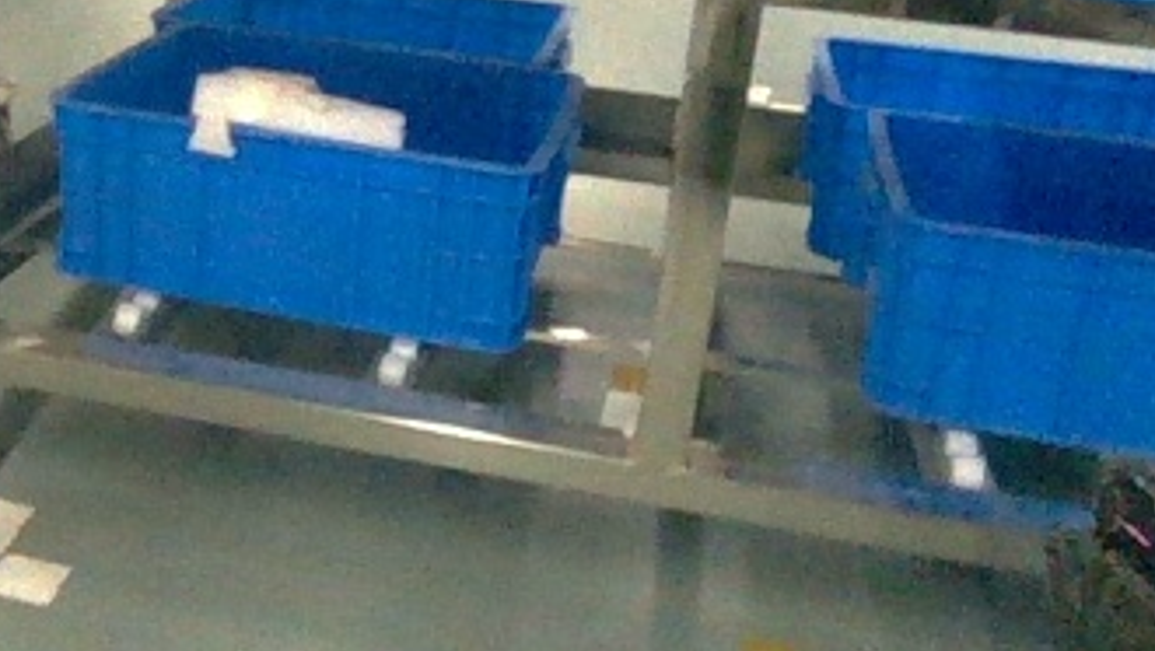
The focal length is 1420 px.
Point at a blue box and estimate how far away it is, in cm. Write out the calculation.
Position in the image: (411, 239)
Edge pixels: (62, 141), (543, 214)
Apparent span = √((543 − 62)² + (214 − 141)²) = 487 px
Real span ≈ 40.7 cm
Depth = focal length × real span ÷ apparent span = 1420 × 40.7 ÷ 487 = 118.7 cm
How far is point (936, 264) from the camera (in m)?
1.063
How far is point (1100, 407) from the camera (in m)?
1.074
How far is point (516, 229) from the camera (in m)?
1.120
